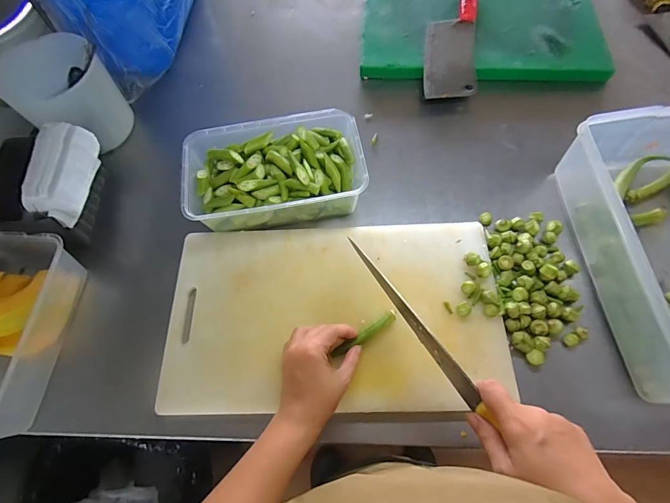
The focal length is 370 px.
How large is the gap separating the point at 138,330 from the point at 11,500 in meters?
0.443

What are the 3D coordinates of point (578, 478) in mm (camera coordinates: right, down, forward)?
(190, 177, 287)

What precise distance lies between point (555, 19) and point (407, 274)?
61.2 centimetres

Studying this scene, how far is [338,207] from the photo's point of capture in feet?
1.786

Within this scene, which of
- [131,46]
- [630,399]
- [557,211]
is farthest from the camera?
[131,46]

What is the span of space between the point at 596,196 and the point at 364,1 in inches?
23.70

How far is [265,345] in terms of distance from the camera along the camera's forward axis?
0.473 meters

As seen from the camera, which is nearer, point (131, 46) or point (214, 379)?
point (214, 379)

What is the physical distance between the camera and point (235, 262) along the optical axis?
52.0 centimetres

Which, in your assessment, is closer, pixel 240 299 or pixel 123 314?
pixel 240 299

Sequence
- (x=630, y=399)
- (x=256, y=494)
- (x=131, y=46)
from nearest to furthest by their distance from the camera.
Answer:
(x=256, y=494) < (x=630, y=399) < (x=131, y=46)

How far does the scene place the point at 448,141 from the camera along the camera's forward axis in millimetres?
634

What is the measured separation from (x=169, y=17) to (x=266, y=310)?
588mm

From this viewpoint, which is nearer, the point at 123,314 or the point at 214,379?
the point at 214,379

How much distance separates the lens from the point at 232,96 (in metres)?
0.724

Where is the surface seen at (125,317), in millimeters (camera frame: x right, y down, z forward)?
(-318, 100, 558)

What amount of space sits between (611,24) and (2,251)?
114.9cm

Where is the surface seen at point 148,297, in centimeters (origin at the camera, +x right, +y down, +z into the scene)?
(-30.6, 7.6, 60.1)

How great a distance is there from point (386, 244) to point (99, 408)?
1.446 ft

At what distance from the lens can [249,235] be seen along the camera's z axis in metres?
0.540

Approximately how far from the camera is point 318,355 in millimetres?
394

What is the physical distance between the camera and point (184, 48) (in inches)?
29.50

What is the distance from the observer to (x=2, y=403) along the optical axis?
1.331 feet
